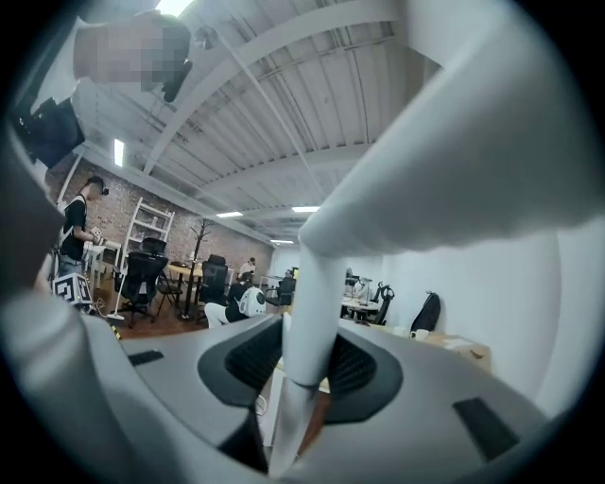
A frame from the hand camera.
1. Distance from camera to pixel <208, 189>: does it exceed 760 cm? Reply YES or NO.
NO
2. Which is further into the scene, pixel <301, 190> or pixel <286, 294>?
pixel <301, 190>
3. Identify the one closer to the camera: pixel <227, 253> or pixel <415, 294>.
pixel <415, 294>
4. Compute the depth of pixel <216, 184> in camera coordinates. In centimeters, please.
around 314 cm
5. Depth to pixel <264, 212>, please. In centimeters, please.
around 464 cm
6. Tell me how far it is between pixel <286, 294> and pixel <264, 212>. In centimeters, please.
around 287 cm
